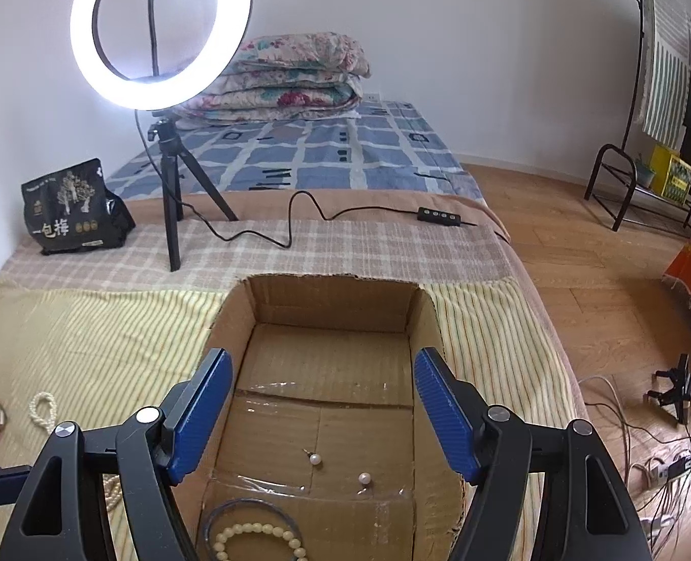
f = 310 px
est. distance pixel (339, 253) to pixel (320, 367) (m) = 0.17
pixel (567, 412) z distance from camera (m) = 0.23
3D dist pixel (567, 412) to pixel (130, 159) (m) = 1.21
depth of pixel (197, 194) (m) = 0.52
